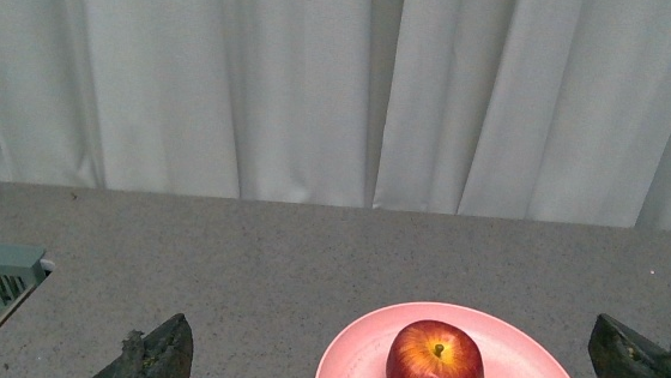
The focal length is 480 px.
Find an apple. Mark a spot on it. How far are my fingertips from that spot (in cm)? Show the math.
Where the fingertips would meet: at (390, 329), depth ≈ 10.2 cm
Apple: at (434, 366), depth ≈ 36.4 cm
Forward = object depth - fingertip depth = 36.4 - 10.2 = 26.2 cm
Right of the fingertips ≈ 6.0 cm
Down from the fingertips ≈ 7.6 cm
Distance = √(forward² + right² + down²) = √(26.2² + 6.0² + 7.6²) = 27.9 cm
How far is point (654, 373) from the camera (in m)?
0.08
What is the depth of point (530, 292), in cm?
57.0
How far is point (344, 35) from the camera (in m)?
0.59
